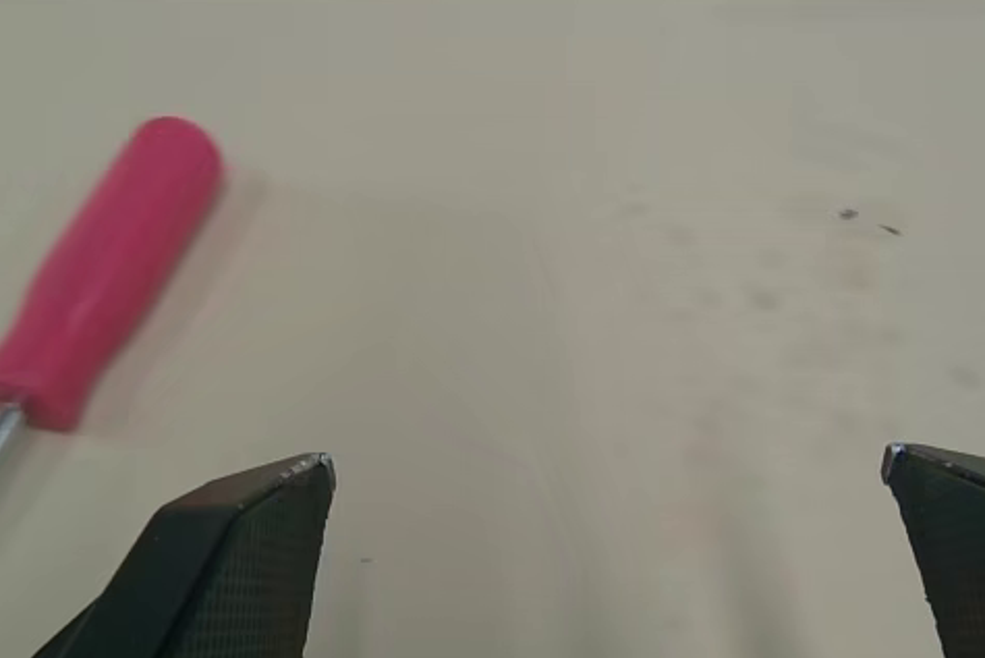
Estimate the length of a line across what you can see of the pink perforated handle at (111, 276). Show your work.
True span ~ 2.4 cm
Edge pixels: (58, 240), (150, 303)
Apparent span = sqrt((150 - 58)**2 + (303 - 240)**2) = 112 px
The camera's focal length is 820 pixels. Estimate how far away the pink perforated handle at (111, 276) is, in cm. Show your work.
Distance from the camera = focal length * true span / apparent span = 820 * 2.4 / 112 = 17.6 cm
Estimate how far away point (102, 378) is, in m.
0.178
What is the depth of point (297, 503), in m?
0.090
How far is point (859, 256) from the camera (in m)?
0.208
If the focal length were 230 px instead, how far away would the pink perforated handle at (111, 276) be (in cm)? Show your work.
Distance from the camera = focal length * true span / apparent span = 230 * 2.4 / 112 = 4.9 cm
